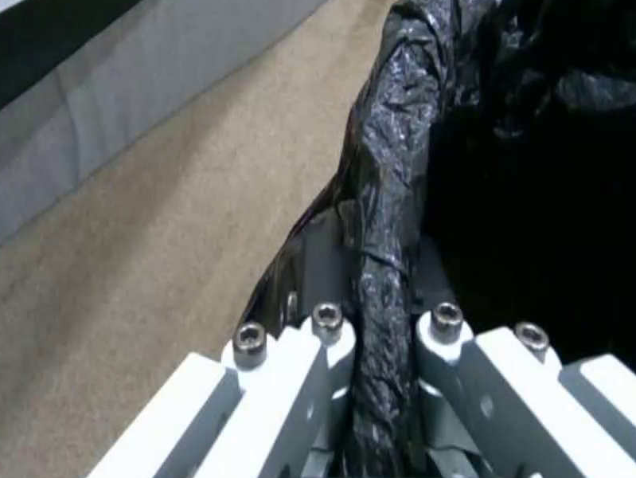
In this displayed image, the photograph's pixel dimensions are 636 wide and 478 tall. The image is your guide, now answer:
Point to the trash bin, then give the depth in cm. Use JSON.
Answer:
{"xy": [549, 138], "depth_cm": 17.8}

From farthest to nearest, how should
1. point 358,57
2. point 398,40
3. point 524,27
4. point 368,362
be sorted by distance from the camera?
point 358,57 → point 524,27 → point 398,40 → point 368,362

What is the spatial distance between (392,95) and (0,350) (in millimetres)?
477

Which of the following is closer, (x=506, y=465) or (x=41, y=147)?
(x=506, y=465)

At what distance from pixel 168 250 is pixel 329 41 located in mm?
512

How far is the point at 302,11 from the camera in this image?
0.823 m

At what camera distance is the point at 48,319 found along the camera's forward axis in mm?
439

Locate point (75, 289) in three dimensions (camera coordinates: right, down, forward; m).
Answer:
(-0.285, 0.044, 0.462)

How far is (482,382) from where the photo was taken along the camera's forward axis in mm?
80

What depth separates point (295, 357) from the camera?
8.4cm

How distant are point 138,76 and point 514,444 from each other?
565 millimetres

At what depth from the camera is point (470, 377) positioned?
0.278 ft

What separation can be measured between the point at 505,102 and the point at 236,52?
1.982 ft

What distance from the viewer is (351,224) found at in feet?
0.369

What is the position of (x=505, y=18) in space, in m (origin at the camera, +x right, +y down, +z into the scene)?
(0.073, -0.064, 0.147)

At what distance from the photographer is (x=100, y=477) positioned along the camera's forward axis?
0.207 feet

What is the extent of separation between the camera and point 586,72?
0.161m

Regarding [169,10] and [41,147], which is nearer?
[41,147]
